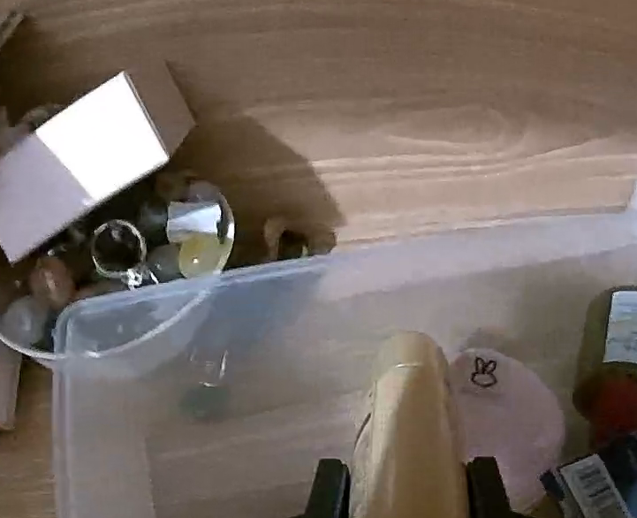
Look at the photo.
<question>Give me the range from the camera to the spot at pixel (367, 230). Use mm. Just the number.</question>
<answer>304</answer>
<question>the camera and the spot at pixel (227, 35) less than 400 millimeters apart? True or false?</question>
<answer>true</answer>
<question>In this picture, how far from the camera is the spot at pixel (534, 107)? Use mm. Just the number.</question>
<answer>269</answer>
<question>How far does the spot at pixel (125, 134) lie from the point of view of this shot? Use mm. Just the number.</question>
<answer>166</answer>
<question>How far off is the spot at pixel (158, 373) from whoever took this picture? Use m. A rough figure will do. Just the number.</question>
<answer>0.19</answer>
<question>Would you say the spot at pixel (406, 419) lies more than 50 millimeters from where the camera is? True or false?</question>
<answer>true</answer>
